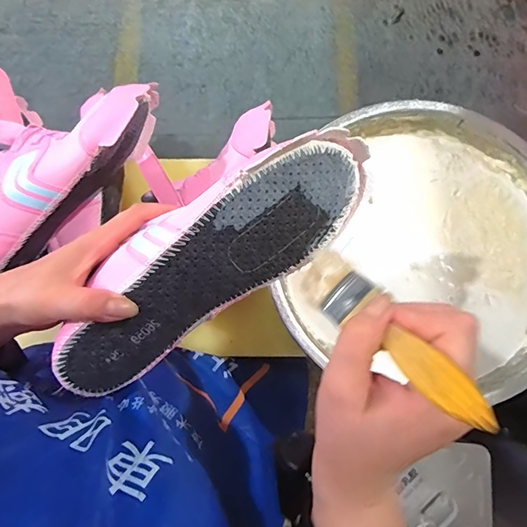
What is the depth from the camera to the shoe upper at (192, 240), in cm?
32.2
